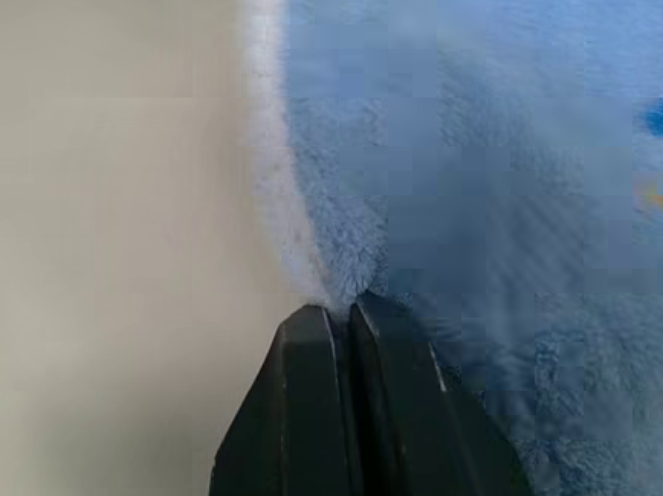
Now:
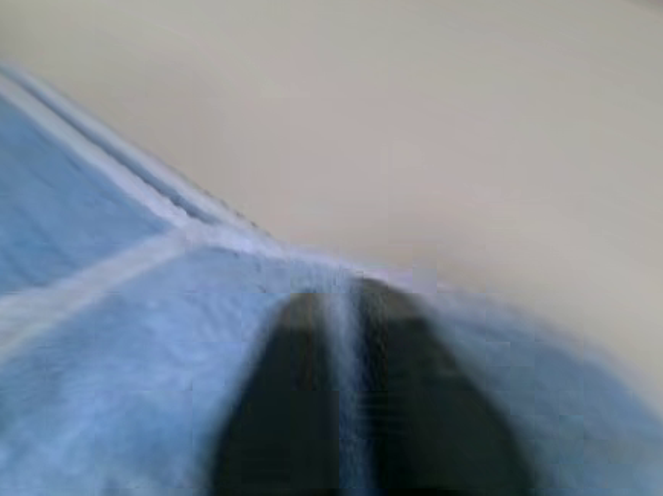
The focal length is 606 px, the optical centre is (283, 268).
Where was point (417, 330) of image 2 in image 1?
on the gripper
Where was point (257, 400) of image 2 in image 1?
on the gripper
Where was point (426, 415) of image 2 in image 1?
on the gripper
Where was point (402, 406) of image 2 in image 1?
on the gripper
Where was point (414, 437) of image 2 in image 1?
on the gripper
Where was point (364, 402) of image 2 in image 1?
on the gripper
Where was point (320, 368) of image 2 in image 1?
on the gripper
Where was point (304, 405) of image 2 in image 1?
on the gripper
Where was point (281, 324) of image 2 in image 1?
on the gripper
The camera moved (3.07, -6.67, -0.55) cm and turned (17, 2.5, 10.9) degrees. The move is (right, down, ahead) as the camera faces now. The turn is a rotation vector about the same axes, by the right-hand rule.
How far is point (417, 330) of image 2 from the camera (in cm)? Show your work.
Same point in image 1: it moves with the camera, so can't triangulate
Depth by eye ≈ 7.9 cm
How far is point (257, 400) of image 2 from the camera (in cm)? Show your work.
Same point in image 1: it moves with the camera, so can't triangulate
Depth by eye ≈ 7.1 cm
